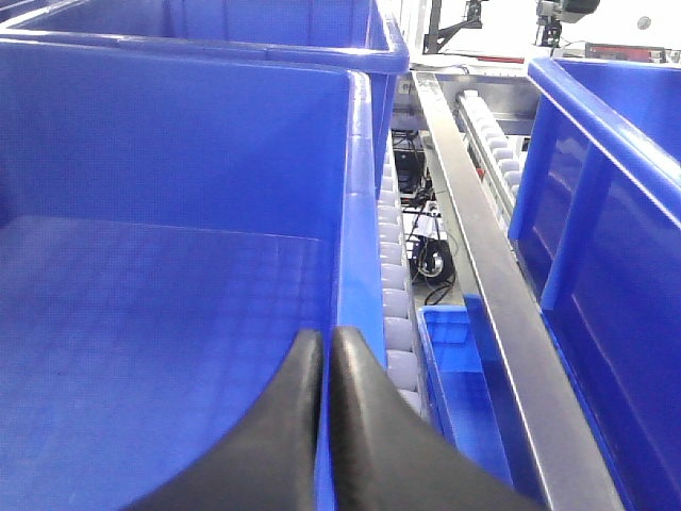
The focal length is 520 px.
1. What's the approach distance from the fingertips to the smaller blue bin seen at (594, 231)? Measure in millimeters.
218mm
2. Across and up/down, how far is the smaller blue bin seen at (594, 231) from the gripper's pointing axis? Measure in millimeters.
right 177mm, down 54mm
